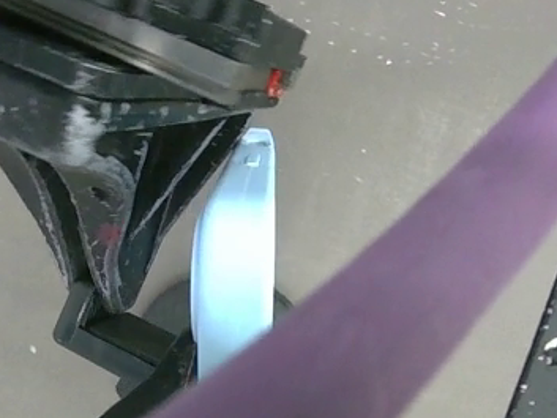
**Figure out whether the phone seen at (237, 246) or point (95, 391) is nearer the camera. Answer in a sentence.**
Measured from the camera, the closer of point (95, 391) and the phone seen at (237, 246) is the phone seen at (237, 246).

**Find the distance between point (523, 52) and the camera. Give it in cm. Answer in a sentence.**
In this image, the depth of point (523, 52) is roughly 38.2cm.

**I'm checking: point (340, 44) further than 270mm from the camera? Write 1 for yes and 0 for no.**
1

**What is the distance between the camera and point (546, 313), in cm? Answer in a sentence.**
In this image, the depth of point (546, 313) is roughly 37.2cm.

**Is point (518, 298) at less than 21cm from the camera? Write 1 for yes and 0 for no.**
0

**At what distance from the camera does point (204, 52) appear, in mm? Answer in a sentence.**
The distance between the lens and point (204, 52) is 93mm.

